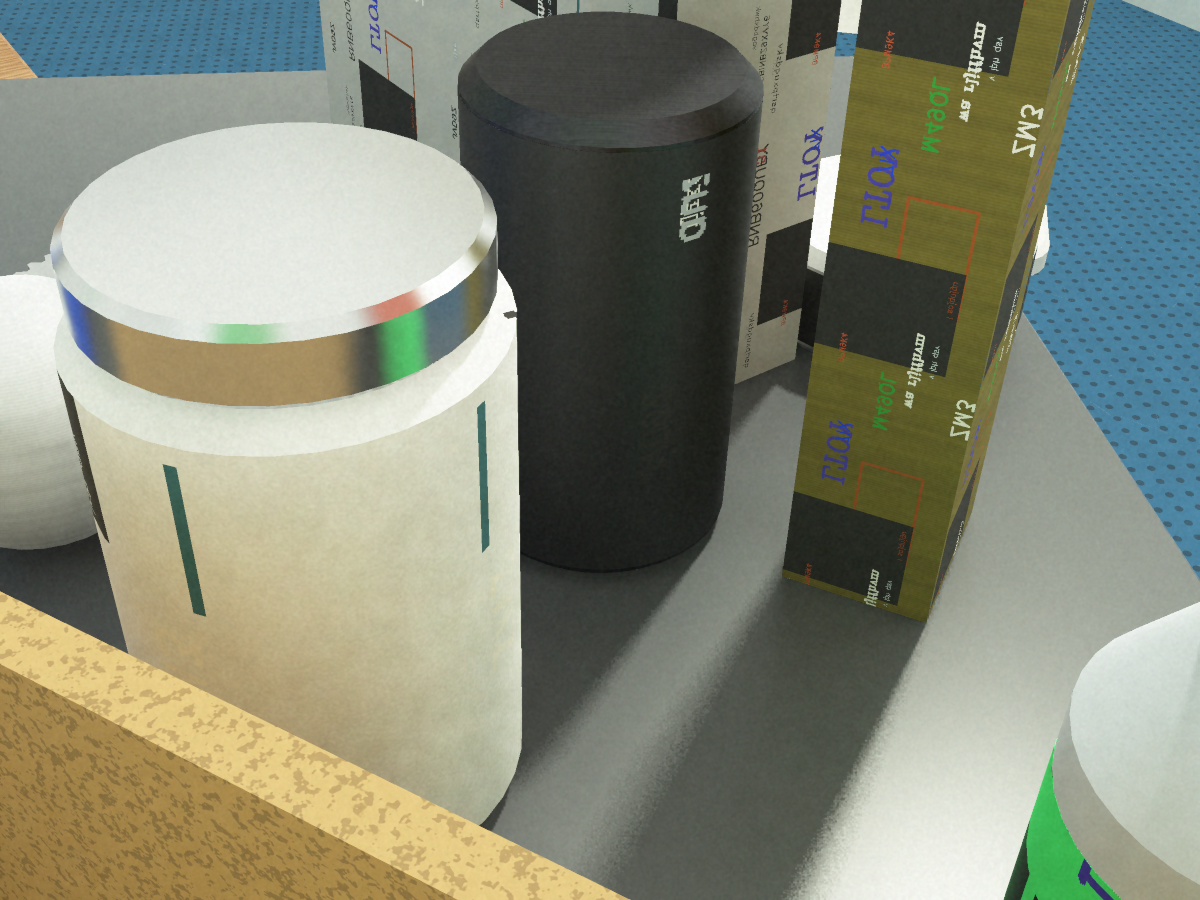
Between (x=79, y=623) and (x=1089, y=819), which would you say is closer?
(x=1089, y=819)

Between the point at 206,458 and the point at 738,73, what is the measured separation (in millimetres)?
150

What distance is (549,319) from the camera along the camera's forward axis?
12.25 inches

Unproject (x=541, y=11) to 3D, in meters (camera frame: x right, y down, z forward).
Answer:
(-0.016, -0.117, 0.384)

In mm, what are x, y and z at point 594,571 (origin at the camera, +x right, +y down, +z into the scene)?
(-1, 30, 354)

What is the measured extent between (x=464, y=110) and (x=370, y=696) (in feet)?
0.414

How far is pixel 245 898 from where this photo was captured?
0.170 metres

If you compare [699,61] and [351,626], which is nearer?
[351,626]

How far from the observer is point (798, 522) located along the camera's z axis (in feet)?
1.139

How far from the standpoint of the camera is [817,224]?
43.2 centimetres

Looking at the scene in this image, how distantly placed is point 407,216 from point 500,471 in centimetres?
4.6

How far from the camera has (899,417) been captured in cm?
31.7

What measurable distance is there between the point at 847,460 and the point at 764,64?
10.6 centimetres

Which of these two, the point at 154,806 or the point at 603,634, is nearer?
the point at 154,806

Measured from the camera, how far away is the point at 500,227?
0.305 metres

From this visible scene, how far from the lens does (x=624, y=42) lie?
31.6 centimetres

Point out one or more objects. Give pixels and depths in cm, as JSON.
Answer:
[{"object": "jar", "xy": [308, 439], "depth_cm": 21.4}]

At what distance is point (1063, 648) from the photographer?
343mm
